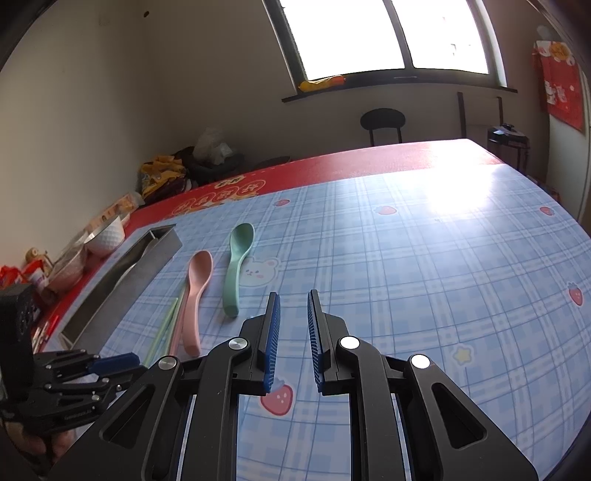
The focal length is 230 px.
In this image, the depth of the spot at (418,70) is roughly 89 cm.
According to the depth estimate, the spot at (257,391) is 7 cm from the camera.
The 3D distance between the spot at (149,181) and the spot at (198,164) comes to 29 cm.
